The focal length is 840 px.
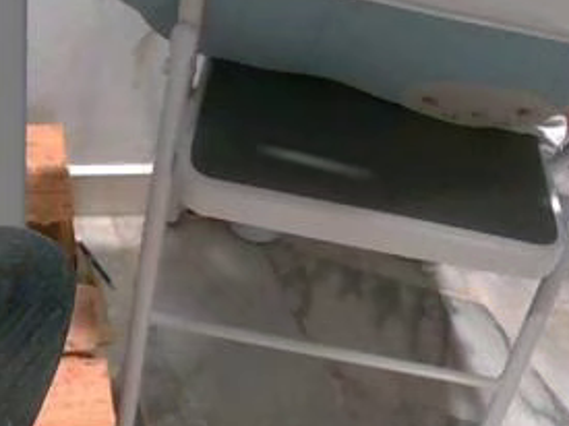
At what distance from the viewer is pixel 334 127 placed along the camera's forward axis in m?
0.82

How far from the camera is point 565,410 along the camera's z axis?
3.641ft

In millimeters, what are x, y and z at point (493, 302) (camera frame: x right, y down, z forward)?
(304, 131, 1229)

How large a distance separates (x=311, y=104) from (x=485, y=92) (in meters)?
0.17

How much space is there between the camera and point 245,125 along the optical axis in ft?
2.60

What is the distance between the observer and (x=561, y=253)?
0.79 meters

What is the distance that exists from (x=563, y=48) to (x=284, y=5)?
0.790ft

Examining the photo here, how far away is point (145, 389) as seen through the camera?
1006mm

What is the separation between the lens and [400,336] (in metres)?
1.15

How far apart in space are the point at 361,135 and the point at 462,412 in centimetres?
44.1

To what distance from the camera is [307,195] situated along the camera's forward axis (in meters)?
0.76

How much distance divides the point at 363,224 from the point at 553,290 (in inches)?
8.33

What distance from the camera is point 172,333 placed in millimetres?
1079

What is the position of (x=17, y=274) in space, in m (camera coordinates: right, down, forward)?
(-0.028, 0.006, 0.087)

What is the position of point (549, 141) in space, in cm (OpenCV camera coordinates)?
(27.8, -7.5, 88.6)

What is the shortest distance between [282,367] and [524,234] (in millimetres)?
400

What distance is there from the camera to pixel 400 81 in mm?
829

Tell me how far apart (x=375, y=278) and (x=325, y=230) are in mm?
464
